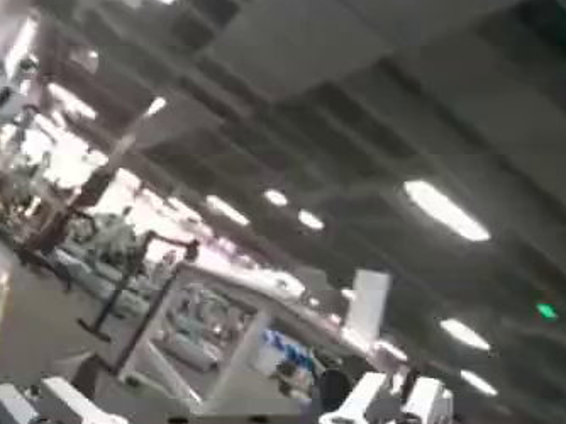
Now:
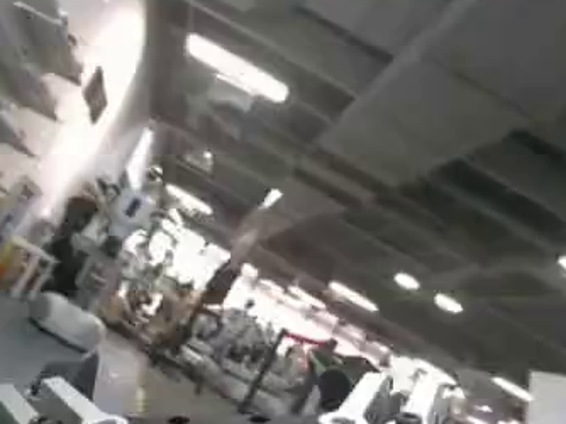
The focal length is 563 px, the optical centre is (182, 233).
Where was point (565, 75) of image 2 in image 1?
[429, 8]
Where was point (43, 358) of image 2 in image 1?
out of view
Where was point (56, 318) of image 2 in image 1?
out of view
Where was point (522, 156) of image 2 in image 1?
[387, 86]
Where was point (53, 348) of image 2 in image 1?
out of view
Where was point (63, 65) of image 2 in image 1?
out of view
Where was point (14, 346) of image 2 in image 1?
out of view
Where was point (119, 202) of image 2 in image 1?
out of view
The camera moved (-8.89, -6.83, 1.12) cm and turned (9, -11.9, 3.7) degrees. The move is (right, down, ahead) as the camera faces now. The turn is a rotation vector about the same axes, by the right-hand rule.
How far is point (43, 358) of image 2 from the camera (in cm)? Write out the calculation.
Match in image 1: out of view, so can't triangulate
Depth ≈ 355.4 cm
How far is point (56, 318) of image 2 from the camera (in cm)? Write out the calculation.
Match in image 1: out of view, so can't triangulate
Depth ≈ 480.3 cm
